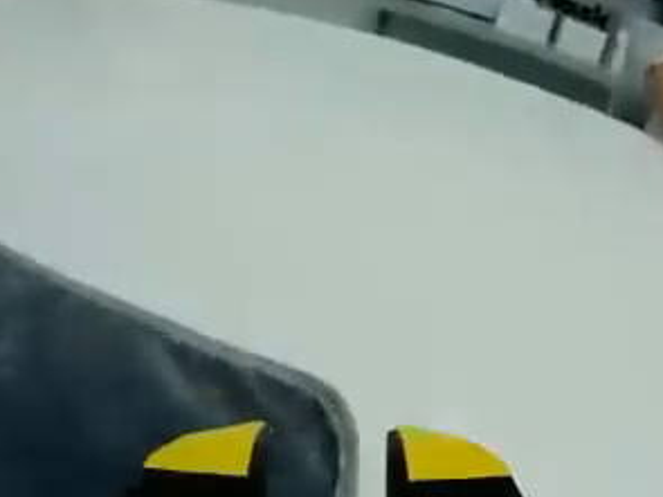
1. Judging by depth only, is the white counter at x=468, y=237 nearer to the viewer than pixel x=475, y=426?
no
